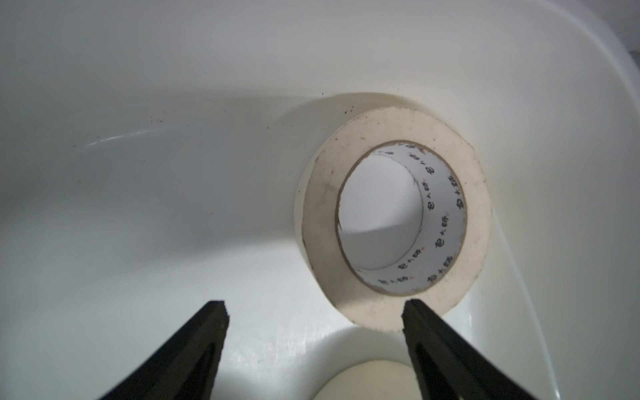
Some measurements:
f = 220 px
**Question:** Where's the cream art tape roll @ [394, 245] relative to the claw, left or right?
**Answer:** right

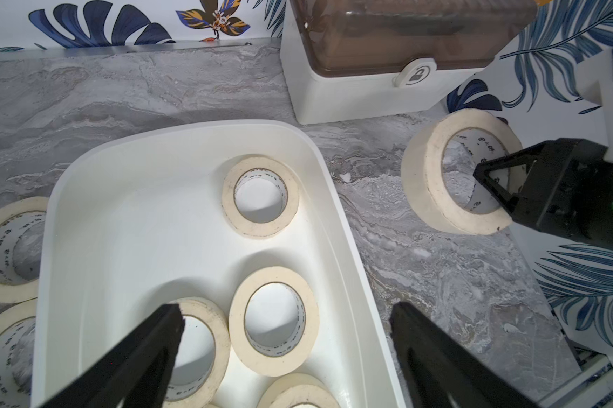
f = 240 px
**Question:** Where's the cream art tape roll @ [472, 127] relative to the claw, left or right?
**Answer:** right

